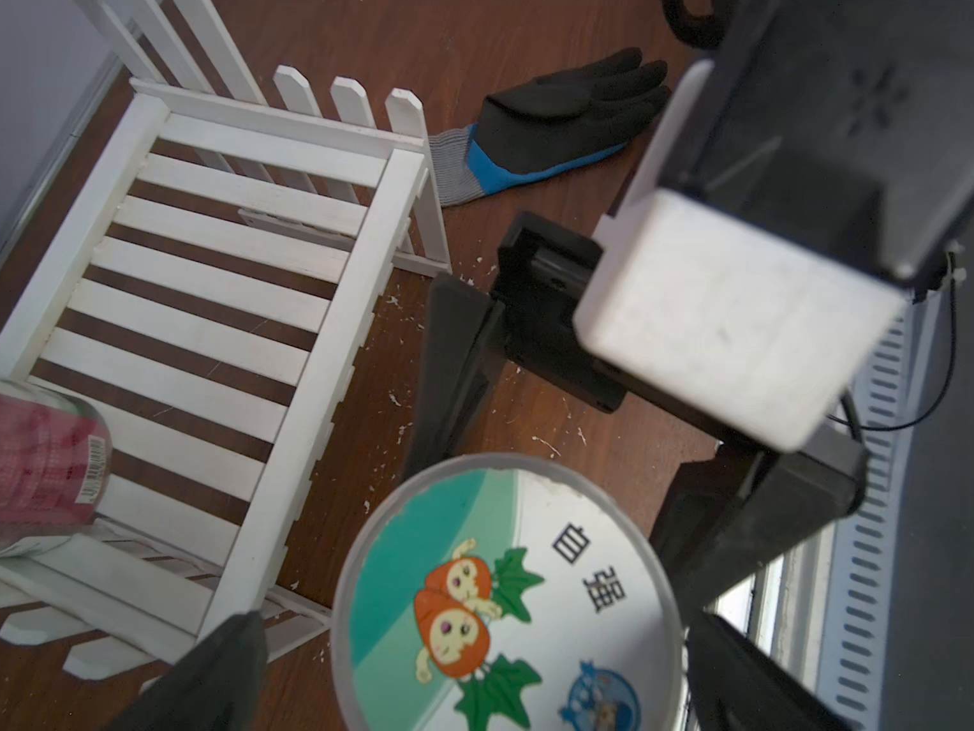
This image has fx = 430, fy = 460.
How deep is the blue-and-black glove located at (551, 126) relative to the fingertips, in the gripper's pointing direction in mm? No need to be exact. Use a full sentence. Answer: In the pointing direction, the distance still to close between the jaws and the blue-and-black glove located at (551, 126) is 413 mm.
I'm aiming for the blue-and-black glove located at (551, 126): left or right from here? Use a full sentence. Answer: To line up with the blue-and-black glove located at (551, 126), the gripper must shift right.
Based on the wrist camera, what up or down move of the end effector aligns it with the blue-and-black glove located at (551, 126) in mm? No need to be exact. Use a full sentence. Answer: In the eye-in-hand camera, the up/down gap between the gripper's aim and the blue-and-black glove located at (551, 126) is 105 mm up.
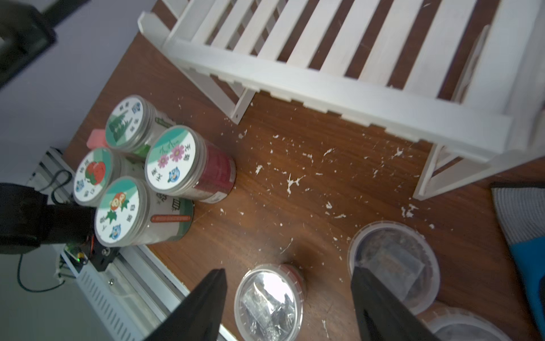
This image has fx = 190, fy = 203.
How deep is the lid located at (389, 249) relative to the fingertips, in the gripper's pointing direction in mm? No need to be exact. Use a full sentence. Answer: In the pointing direction, the distance still to close between the jaws and the lid located at (389, 249) is 64 mm.
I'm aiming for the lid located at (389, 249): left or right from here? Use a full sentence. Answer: To line up with the lid located at (389, 249), the gripper must shift right.
